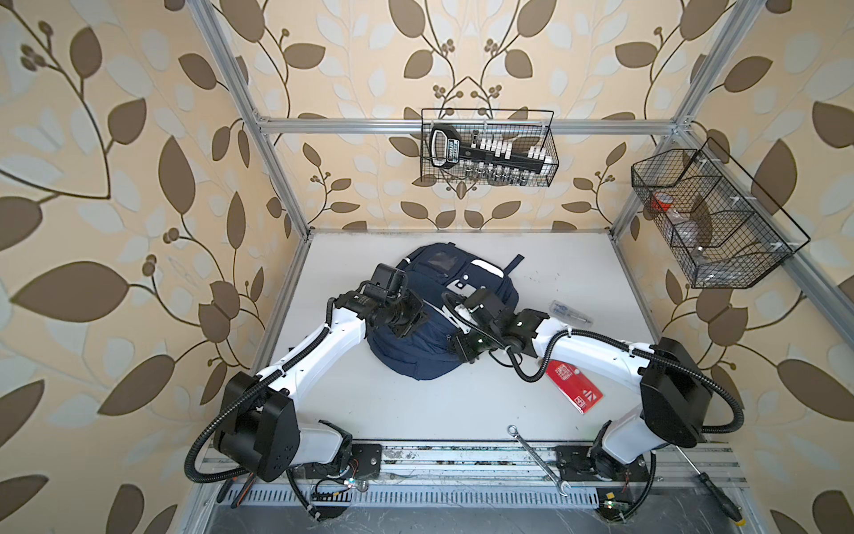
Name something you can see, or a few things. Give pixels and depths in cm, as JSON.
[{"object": "black socket set holder", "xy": [447, 149], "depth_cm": 87.6}, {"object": "silver combination wrench", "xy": [513, 430], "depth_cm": 79.9}]
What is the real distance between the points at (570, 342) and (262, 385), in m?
0.460
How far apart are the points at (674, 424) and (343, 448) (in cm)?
57.9
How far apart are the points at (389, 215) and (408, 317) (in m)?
0.587
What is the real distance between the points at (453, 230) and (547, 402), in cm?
68.4
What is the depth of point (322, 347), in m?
0.503
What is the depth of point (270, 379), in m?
0.433
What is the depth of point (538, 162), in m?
0.833
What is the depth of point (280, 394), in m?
0.426
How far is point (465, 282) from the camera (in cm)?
98.4
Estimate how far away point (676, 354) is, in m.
0.457
